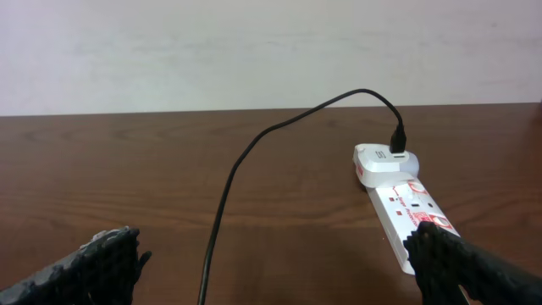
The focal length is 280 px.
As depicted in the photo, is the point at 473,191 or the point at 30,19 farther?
the point at 30,19

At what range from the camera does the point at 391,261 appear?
27.3 cm

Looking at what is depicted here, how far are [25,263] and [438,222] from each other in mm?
440

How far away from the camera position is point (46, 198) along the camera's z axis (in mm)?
390

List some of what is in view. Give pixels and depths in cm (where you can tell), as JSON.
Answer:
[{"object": "socket", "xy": [405, 206], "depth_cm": 30.3}, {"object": "white adapter", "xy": [378, 161], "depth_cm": 32.3}, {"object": "cable", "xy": [223, 198]}]

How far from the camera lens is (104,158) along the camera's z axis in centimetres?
47.6

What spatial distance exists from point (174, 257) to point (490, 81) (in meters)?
0.684

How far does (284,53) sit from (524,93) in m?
0.522

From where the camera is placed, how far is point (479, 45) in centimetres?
53.6

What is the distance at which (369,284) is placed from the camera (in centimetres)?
25.4

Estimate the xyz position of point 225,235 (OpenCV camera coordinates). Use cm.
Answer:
(-4.9, 9.6, 31.4)

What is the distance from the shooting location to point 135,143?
515mm

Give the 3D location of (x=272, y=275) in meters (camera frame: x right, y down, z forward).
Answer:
(0.004, 0.121, 0.267)

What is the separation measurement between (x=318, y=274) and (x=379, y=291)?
0.183 ft

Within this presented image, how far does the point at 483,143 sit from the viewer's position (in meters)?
0.453

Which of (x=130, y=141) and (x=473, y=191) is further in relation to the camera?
(x=130, y=141)

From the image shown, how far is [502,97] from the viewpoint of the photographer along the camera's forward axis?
58.7cm

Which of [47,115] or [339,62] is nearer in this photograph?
[339,62]
